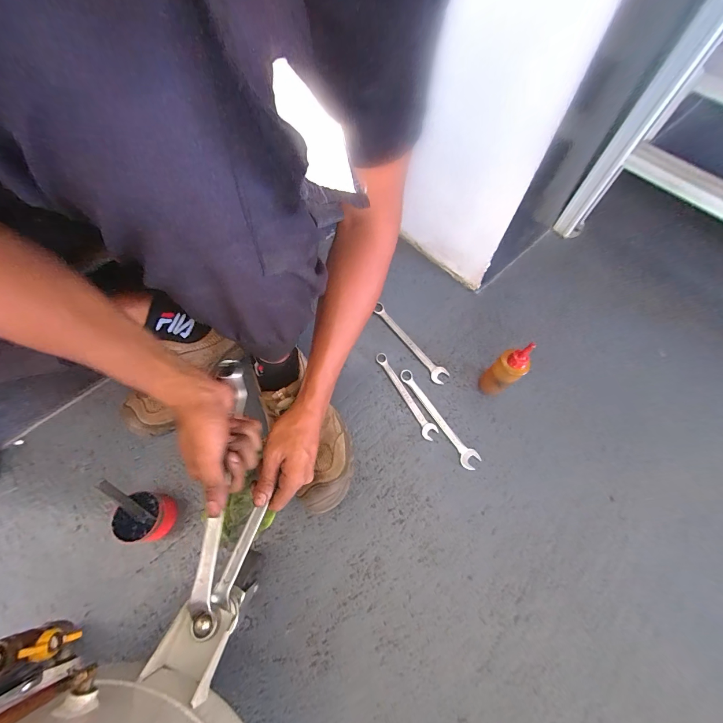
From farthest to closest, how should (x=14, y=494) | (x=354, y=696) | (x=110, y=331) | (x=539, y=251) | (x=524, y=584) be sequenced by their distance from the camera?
1. (x=539, y=251)
2. (x=14, y=494)
3. (x=524, y=584)
4. (x=354, y=696)
5. (x=110, y=331)

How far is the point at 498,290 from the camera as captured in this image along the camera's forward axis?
66.7 cm

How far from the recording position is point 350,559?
18.25 inches

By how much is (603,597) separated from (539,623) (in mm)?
105

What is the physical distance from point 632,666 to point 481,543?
23.3 centimetres

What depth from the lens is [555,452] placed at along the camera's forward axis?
1.760 ft

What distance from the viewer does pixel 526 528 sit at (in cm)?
48.4

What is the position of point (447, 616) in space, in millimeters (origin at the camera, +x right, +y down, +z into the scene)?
(118, 346, 438)

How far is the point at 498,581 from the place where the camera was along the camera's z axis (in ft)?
1.486

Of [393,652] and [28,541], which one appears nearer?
[393,652]

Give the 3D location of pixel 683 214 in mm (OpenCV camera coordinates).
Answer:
(541, -246, 541)

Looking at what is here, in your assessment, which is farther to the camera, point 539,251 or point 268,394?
point 539,251

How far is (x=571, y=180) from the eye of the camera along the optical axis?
62.3cm

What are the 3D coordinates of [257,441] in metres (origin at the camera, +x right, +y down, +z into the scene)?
(-0.130, 0.101, 0.404)

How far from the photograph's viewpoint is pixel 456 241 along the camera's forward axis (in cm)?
60.5

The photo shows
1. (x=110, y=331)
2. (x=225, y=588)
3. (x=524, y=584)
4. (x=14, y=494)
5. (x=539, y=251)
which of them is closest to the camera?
(x=110, y=331)

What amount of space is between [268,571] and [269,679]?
117mm

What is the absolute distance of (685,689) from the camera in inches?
16.92

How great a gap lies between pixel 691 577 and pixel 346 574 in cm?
51.1

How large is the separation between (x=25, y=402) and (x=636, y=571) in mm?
974

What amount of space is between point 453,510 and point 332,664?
0.829 ft

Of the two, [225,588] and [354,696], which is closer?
[225,588]

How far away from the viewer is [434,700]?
15.85 inches
